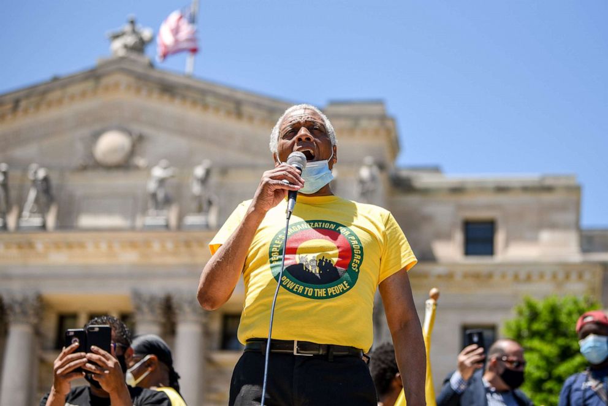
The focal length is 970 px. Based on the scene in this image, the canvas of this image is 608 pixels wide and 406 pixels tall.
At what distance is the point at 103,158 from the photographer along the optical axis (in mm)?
35531

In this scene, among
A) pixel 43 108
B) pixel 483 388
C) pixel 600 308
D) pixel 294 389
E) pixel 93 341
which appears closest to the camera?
pixel 294 389

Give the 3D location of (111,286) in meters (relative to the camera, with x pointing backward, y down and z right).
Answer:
(-33.34, 2.85, -6.58)

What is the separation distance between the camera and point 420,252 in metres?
35.3

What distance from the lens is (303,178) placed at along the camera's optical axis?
493 centimetres

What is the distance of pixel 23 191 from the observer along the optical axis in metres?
35.6

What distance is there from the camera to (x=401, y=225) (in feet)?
113

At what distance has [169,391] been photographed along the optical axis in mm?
6695

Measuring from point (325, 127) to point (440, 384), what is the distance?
28.6 meters

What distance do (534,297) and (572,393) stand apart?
85.5ft

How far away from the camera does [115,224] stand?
34438 millimetres

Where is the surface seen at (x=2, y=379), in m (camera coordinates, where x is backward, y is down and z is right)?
(-32.91, 5.98, -10.19)

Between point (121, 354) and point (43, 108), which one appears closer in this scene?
point (121, 354)

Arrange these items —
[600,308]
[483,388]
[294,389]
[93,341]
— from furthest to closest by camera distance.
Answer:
[600,308] > [483,388] > [93,341] > [294,389]

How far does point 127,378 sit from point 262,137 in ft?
93.1

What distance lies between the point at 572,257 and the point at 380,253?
30.4 metres

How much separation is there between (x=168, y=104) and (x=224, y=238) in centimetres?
3204

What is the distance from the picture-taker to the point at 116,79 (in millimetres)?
36375

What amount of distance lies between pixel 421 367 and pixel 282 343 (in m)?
0.72

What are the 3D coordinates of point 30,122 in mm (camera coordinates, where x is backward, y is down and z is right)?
(-37000, -3065, -10406)

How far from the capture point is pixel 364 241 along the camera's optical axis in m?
4.84

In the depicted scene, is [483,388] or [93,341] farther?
[483,388]

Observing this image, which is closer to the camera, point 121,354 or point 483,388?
point 121,354
